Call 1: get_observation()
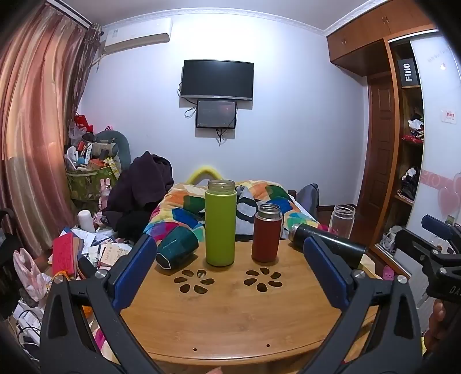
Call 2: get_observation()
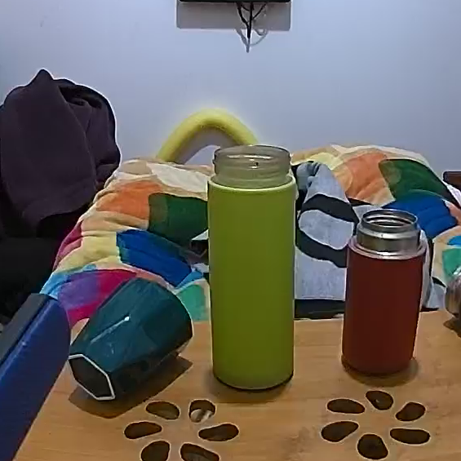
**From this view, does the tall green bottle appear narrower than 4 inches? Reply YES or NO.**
YES

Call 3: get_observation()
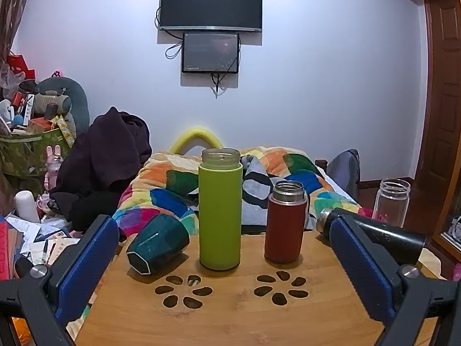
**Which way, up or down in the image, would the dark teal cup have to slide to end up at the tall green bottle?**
up

